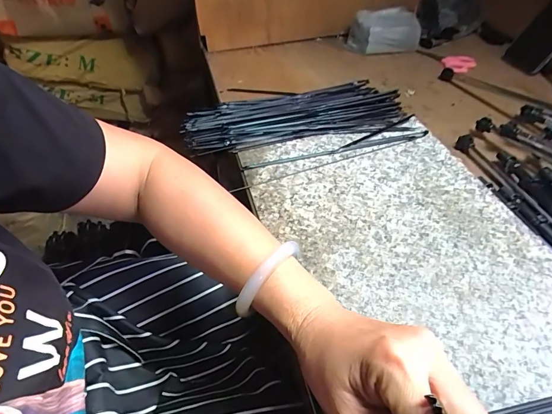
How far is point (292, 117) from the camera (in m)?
0.464
